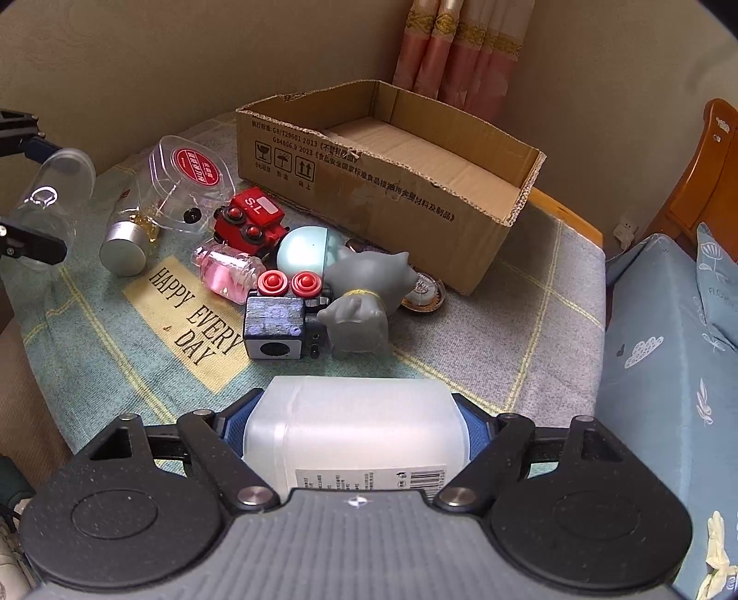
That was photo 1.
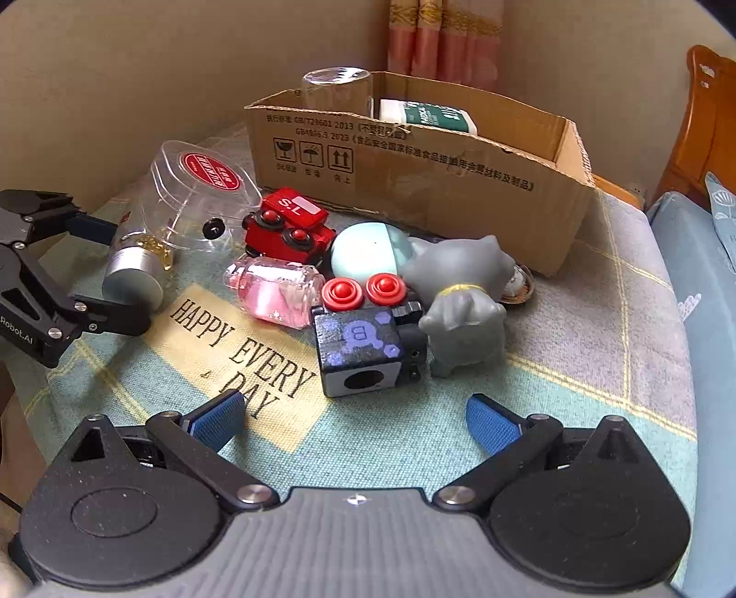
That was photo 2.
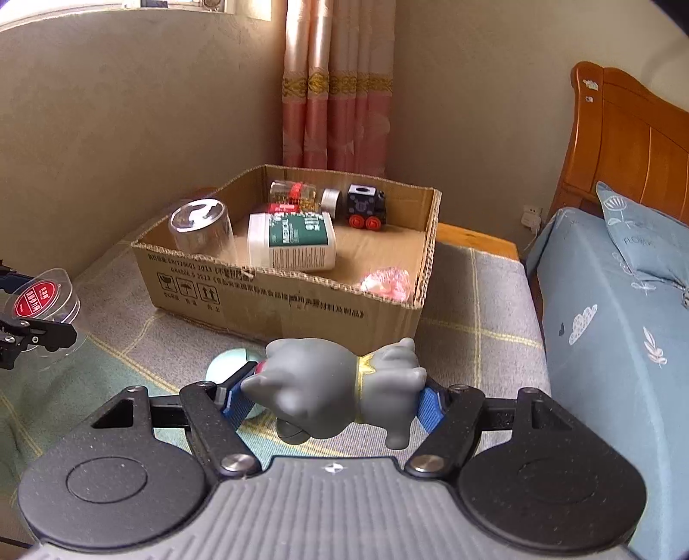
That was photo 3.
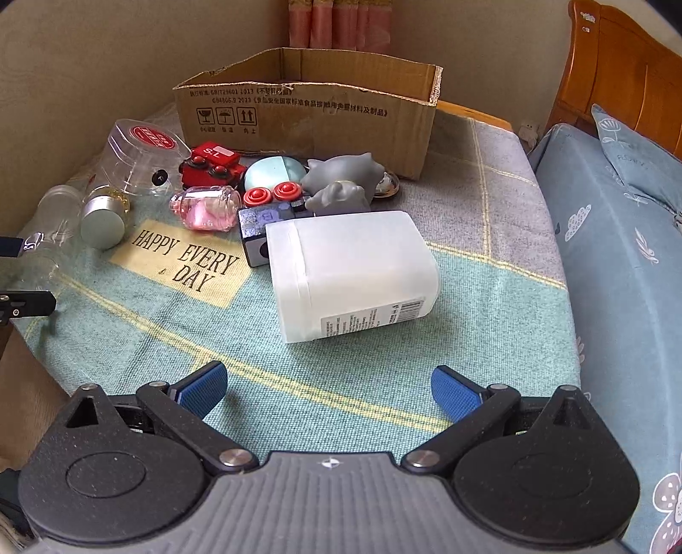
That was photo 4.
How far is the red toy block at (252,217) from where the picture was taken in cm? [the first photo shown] Around 23.4cm
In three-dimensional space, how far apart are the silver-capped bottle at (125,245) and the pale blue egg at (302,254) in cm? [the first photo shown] Around 13.2cm
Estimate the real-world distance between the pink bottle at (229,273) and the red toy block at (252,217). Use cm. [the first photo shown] Around 5.1cm
